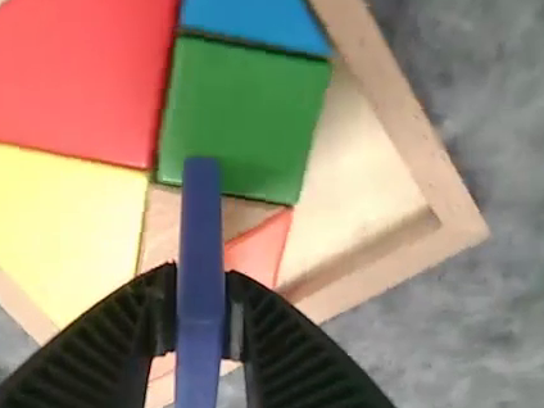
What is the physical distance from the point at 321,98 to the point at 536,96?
1.99 inches

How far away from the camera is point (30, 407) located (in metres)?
0.085

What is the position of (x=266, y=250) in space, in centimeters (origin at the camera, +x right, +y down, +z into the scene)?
(-0.2, 1.3, 16.4)

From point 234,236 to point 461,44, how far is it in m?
0.075

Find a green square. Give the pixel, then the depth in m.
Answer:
[245, 114], 0.144 m

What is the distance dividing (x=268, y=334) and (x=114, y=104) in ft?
0.235

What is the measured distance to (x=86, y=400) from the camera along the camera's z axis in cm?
8.8

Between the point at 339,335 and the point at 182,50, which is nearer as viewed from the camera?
the point at 182,50

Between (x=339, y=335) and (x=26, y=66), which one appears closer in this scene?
(x=26, y=66)

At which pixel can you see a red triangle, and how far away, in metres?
(44, 64), 0.139 metres

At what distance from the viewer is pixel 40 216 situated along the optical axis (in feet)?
0.515

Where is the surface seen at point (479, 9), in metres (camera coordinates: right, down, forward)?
(0.047, -0.044, 0.136)

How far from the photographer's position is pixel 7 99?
0.143 meters

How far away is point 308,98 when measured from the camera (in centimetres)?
14.3

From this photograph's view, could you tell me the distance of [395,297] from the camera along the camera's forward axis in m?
0.172

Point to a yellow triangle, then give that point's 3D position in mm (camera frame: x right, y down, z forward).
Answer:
(31, 217), at (-67, 4, 157)

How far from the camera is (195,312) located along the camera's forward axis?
11.3 cm

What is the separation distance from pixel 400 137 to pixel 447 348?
6.9 cm

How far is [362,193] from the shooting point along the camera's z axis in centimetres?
15.7
